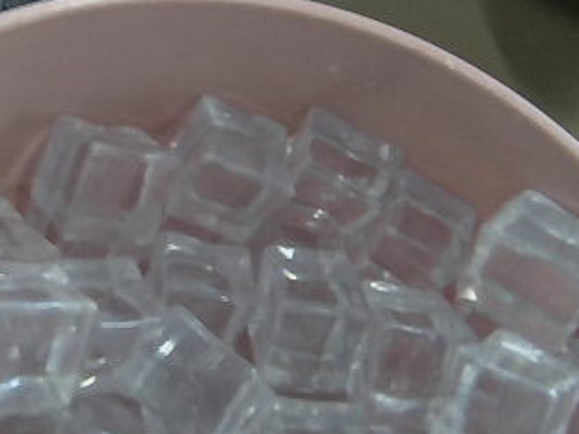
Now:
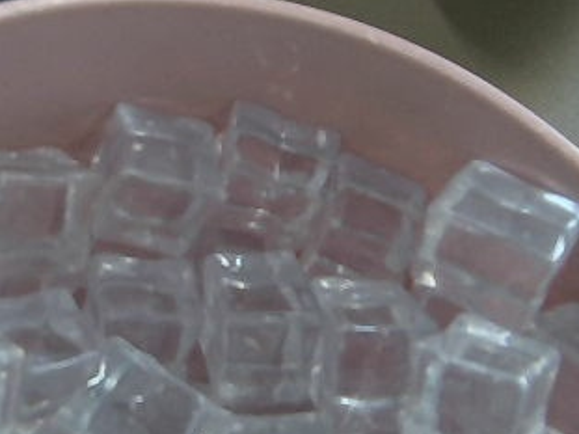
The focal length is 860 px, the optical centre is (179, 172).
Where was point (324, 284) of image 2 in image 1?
[373, 285]
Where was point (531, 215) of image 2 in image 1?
[576, 246]
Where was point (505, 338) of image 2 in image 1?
[537, 355]
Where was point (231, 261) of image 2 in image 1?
[291, 253]
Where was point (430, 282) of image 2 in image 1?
[472, 297]
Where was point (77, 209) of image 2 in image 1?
[152, 187]
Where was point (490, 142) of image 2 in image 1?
[545, 175]
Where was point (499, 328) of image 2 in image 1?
[533, 346]
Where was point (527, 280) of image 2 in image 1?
[566, 305]
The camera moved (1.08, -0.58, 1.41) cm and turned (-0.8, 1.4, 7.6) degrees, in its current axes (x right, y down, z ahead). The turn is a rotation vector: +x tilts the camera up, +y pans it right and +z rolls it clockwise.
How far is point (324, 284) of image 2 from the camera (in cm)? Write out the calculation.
Same point in image 1: (373, 285)
Lens distortion: small
Corrected for the turn = (373, 285) rotated by (0.8, -1.4, -7.6) degrees = (363, 247)
Disparity in x = 363 − 324 = 39 px
Pixels from centre = 363 − 179 = 184 px
Depth = (focal length × move right − pixels from centre × move ahead) / disparity = (860 × 1.08 − 184 × 1.41) / 39 = (928.8 − 259.44) / 39 = 669.36 / 39 = 17.2 cm
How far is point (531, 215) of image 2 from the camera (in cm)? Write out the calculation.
Same point in image 1: (576, 246)
Lens distortion: small
Corrected for the turn = (576, 246) rotated by (0.8, -1.4, -7.6) degrees = (556, 182)
Disparity in y = 182 − 215 = -33 px
Pixels from centre = 182 − 172 = 10 px
Depth = (focal length × move down − pixels from centre × move ahead) / disparity = (860 × (-0.58) − 10 × 1.41) / (-33) = (-498.8 − 14.1) / (-33) = -512.9 / (-33) = 15.5 cm
